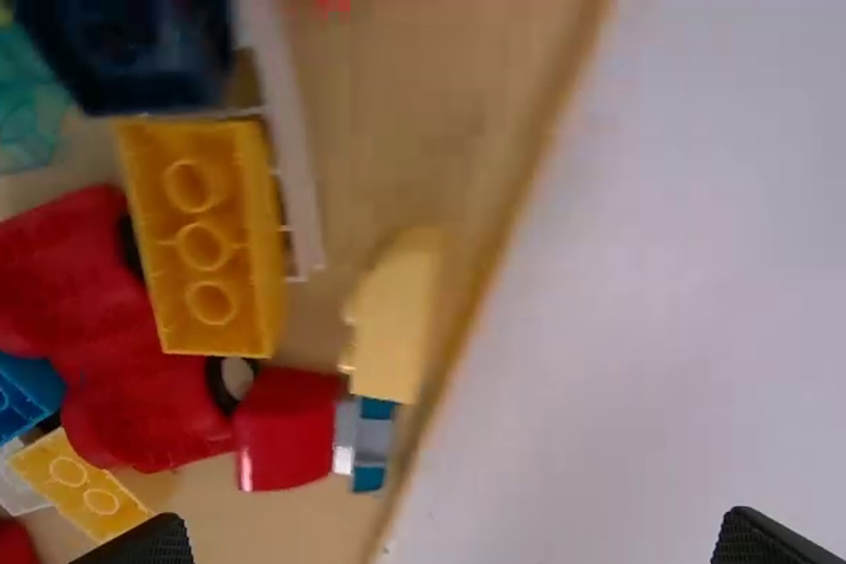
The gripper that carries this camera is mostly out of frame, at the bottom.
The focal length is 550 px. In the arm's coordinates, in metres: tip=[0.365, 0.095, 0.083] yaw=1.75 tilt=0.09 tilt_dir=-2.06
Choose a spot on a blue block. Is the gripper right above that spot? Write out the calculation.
Blue block: at (26, 386)
Spot straight below the gripper: (476, 318)
Error right in the image ≈ -0.151 m
Error up in the image ≈ -0.016 m
Image right, in the arm's axes = (cos(yaw), sin(yaw)) = (cos(1.75), sin(1.75)) = (-0.178, 0.984)
Image up, in the arm's axes = (-sin(yaw), cos(yaw)) = (-0.984, -0.178)
Move = error right · image right + error up · image up = -0.151 · (-0.178, 0.984) + (-0.016) · (-0.984, -0.178) = (0.043, -0.146) m
New position = tip + move = (0.365, 0.095) + (0.043, -0.146) = (0.408, -0.051) m
Distance to move = √(0.043² + (-0.146)²) = 0.152 m
Lined up (within 0.02 m)? 0.152 ≥ 0.02, so no
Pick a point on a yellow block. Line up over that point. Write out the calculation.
Yellow block: at (201, 183)
Spot straight below the gripper: (476, 318)
Error right in the image ≈ -0.073 m
Error up in the image ≈ 0.051 m
Image right, in the arm's axes = (cos(yaw), sin(yaw)) = (cos(1.75), sin(1.75)) = (-0.178, 0.984)
Image up, in the arm's axes = (-sin(yaw), cos(yaw)) = (-0.984, -0.178)
Move = error right · image right + error up · image up = -0.073 · (-0.178, 0.984) + 0.051 · (-0.984, -0.178) = (-0.037, -0.081) m
New position = tip + move = (0.365, 0.095) + (-0.037, -0.081) = (0.328, 0.014) m
Distance to move = √((-0.037)² + (-0.081)²) = 0.089 m
Already lined up (within 0.02 m)? 0.089 ≥ 0.02, so no
